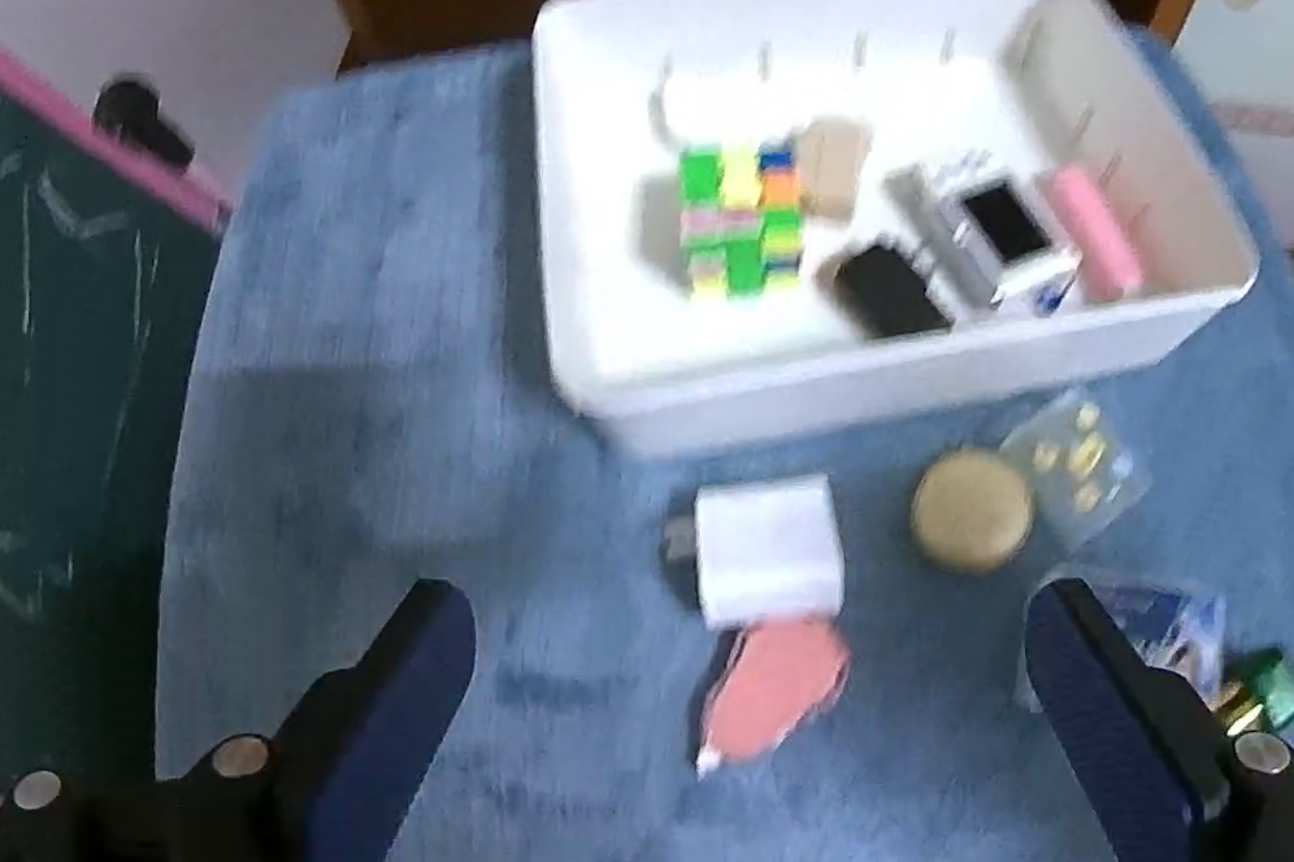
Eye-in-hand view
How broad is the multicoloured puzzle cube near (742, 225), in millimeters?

54 mm

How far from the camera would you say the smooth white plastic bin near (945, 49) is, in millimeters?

459 mm

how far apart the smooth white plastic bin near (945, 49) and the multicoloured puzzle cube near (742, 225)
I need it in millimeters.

214 mm

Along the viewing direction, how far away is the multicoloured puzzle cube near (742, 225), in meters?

0.353 m

